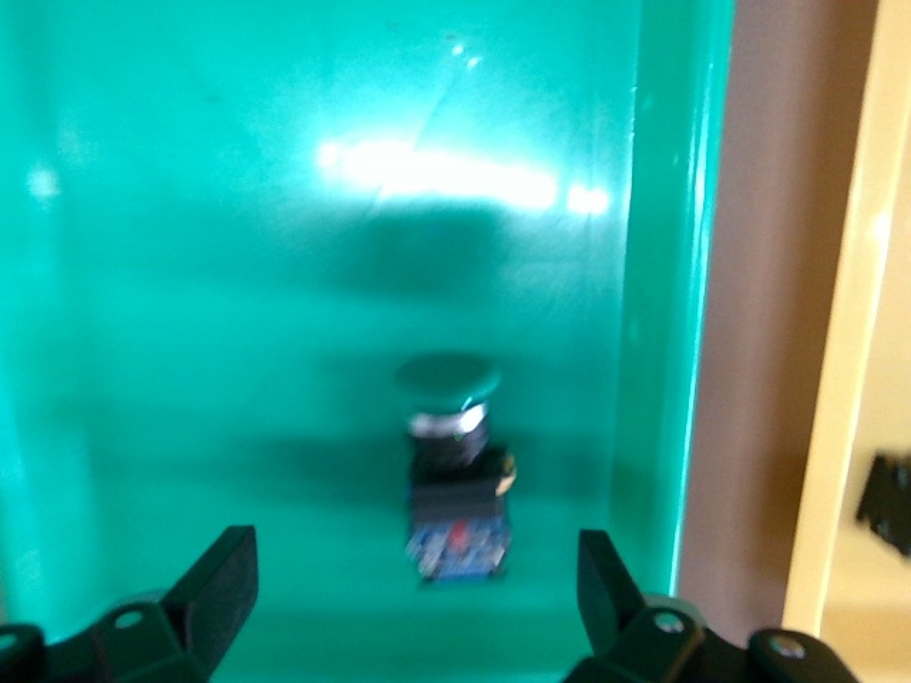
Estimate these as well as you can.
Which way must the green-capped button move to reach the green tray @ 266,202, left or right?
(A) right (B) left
B
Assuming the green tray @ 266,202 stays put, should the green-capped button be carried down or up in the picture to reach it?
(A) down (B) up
B
